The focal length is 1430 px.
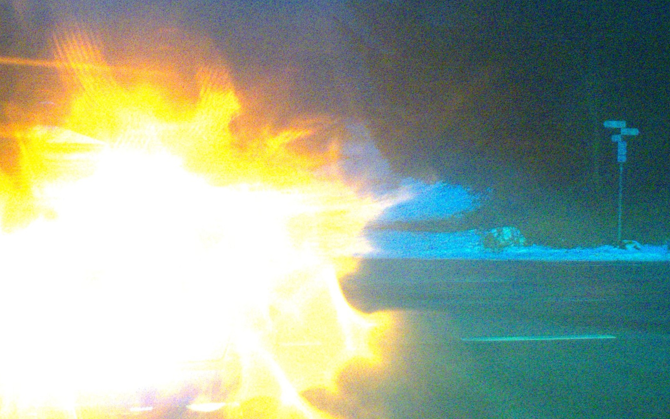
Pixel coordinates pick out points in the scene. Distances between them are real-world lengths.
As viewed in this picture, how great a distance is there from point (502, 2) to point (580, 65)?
3477 mm

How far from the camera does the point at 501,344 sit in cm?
1356

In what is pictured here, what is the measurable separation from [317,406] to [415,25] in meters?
38.8

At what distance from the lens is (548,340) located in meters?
13.7

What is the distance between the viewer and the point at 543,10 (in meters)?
42.9

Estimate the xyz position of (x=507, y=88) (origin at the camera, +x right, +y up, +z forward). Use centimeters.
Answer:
(549, 383, 4569)

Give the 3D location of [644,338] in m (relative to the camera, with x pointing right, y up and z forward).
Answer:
(3.02, -1.25, 13.96)

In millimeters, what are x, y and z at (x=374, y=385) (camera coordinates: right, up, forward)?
(298, -1319, 10815)

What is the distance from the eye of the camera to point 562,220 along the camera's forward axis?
32.7 meters

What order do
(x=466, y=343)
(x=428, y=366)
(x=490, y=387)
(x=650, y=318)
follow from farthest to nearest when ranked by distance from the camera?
(x=650, y=318) > (x=466, y=343) > (x=428, y=366) > (x=490, y=387)

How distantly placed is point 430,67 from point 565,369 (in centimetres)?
3355

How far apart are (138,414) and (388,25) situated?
4057cm

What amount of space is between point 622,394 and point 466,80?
35215 mm

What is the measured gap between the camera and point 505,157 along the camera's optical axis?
1802 inches

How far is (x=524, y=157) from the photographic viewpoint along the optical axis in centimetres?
4605

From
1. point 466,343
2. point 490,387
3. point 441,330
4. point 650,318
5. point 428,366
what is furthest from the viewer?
point 650,318

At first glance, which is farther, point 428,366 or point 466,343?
point 466,343

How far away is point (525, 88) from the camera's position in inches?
1803

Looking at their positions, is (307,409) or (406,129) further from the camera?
(406,129)

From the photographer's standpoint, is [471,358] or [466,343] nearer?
[471,358]

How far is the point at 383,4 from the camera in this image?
47.8 m

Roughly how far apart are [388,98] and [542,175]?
711 centimetres

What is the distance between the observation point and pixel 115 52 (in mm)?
7744
